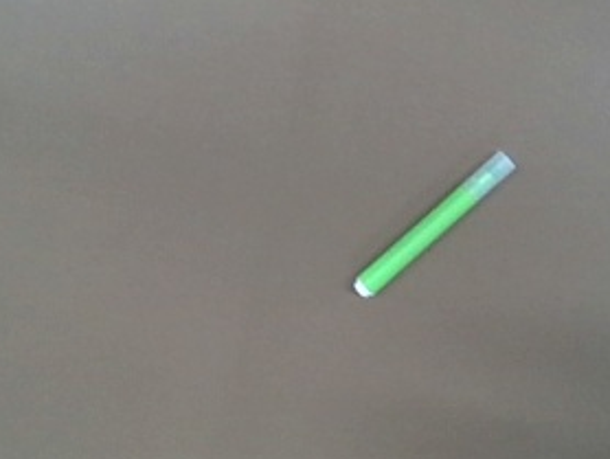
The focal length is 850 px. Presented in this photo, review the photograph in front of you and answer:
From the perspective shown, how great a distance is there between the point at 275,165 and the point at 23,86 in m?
0.178

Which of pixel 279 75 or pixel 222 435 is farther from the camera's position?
pixel 222 435

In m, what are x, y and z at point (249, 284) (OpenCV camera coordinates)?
(-0.039, 0.037, 0.584)

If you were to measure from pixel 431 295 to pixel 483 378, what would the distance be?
70 mm

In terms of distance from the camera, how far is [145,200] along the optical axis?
576 mm

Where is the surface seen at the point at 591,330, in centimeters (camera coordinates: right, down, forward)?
(19.4, 6.8, 58.3)

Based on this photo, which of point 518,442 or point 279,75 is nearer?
point 279,75

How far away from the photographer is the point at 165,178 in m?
0.573

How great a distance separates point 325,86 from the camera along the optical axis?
557 mm

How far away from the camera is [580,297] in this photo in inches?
22.78

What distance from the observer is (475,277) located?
0.578 metres

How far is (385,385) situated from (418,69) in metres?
0.217

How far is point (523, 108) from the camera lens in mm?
556

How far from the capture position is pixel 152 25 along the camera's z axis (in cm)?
55.3

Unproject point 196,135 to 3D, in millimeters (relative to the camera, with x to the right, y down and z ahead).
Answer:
(-73, -63, 566)

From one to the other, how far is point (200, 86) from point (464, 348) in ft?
0.825

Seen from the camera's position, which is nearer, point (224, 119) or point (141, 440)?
point (224, 119)

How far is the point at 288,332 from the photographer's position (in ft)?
1.936

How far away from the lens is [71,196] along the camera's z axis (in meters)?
0.577

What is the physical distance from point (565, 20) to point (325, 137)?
0.171 m

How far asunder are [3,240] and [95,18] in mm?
166
